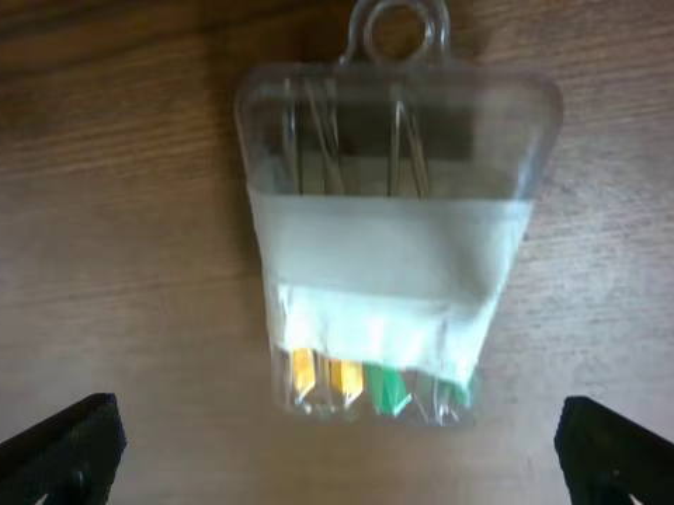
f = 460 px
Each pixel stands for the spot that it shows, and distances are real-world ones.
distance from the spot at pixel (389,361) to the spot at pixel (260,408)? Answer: Roughly 0.082 m.
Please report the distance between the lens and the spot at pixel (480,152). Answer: Roughly 0.131 m.
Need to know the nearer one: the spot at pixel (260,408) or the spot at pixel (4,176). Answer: The spot at pixel (4,176).
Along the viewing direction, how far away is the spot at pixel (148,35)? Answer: Roughly 0.119 m.
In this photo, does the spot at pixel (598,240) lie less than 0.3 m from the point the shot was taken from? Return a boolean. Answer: True
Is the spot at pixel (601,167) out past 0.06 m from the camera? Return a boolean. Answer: True
